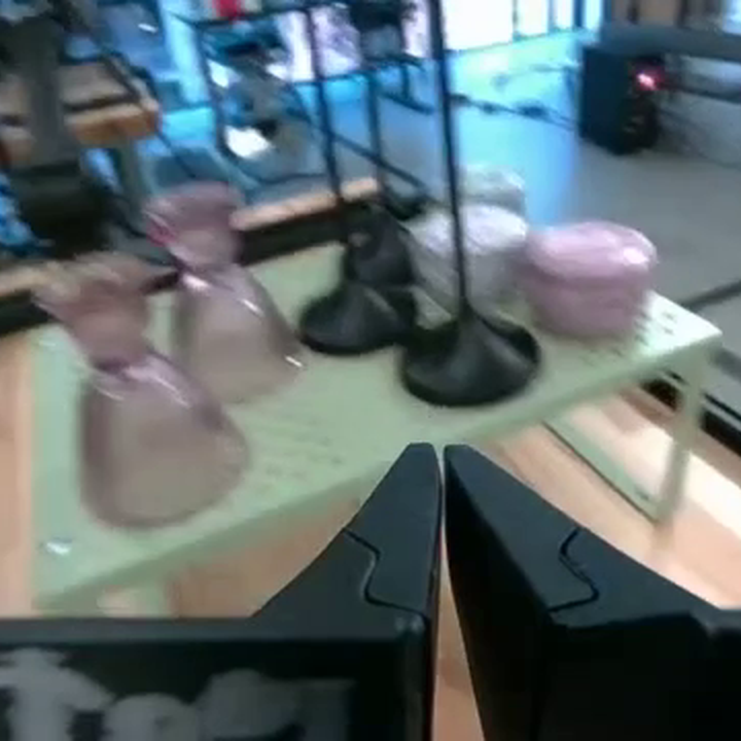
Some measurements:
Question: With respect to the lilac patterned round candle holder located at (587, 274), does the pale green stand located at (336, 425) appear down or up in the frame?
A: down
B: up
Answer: A: down

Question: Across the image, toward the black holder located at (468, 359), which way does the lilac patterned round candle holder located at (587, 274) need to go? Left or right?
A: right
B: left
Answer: B: left

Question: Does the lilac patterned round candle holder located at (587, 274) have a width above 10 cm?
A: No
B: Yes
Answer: A: No

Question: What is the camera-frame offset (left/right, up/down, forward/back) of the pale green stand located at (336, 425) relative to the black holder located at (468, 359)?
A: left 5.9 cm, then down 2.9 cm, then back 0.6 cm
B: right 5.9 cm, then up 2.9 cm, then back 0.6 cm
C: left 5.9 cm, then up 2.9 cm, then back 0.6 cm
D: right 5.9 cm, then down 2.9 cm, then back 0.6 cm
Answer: A: left 5.9 cm, then down 2.9 cm, then back 0.6 cm

